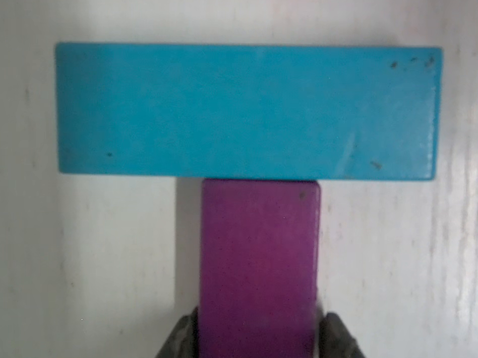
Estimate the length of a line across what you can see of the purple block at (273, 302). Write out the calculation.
Actual size: about 2.9 cm
Edge pixels: (199, 301), (315, 304)
Apparent size = sqrt((315 - 199)^2 + (304 - 301)^2) = 116 px
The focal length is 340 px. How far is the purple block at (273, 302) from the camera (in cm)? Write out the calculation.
Depth = focal length * actual size / apparent size = 340 * 2.9 / 116 = 8.5 cm
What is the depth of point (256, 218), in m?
0.083
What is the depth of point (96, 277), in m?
0.099
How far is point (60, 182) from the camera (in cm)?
9.6
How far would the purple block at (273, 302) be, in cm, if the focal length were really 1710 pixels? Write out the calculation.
Depth = focal length * actual size / apparent size = 1710 * 2.9 / 116 = 42.8 cm
